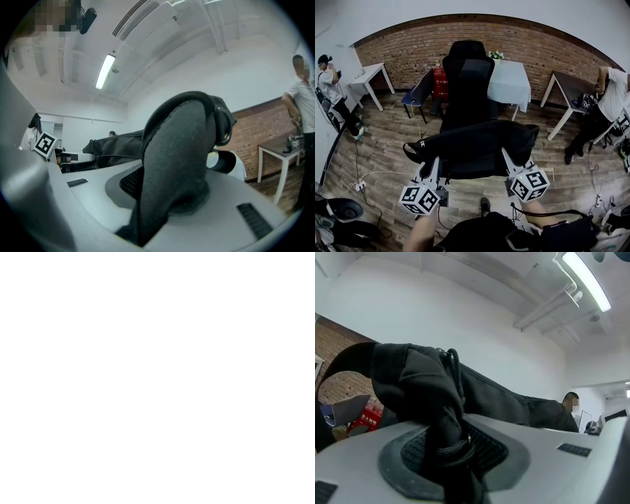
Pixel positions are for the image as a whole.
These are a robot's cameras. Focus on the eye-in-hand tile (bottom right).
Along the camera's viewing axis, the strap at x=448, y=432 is nine centimetres out.
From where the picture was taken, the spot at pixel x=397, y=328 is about one hundred thirty centimetres away.
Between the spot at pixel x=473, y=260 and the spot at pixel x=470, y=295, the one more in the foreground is the spot at pixel x=473, y=260.
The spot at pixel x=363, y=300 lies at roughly one hundred five centimetres from the camera.
